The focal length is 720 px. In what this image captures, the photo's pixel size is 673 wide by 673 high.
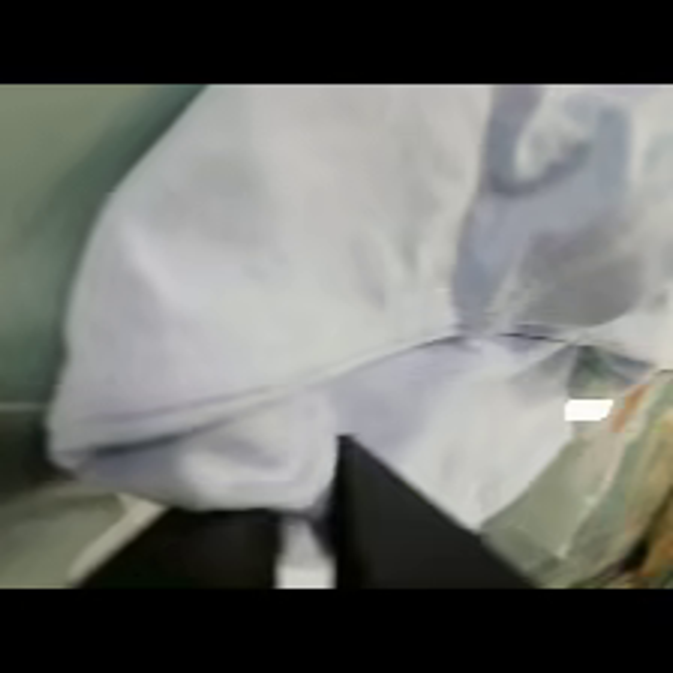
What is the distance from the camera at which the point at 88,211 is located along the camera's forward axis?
4.25 inches

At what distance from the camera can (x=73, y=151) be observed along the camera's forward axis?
10.3 cm

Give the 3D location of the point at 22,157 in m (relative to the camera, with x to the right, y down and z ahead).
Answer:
(-0.040, -0.026, 0.098)

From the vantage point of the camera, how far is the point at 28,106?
0.097m

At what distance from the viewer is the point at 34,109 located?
98 millimetres

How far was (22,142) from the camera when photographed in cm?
9.9

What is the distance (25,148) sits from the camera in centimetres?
10.0

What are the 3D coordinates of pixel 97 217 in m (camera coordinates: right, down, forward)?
(-0.033, -0.020, 0.109)

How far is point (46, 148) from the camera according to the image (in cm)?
10.2

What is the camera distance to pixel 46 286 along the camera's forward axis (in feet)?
0.358

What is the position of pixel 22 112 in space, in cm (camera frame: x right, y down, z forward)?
(-3.9, -3.2, 9.7)

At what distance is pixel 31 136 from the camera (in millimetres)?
100
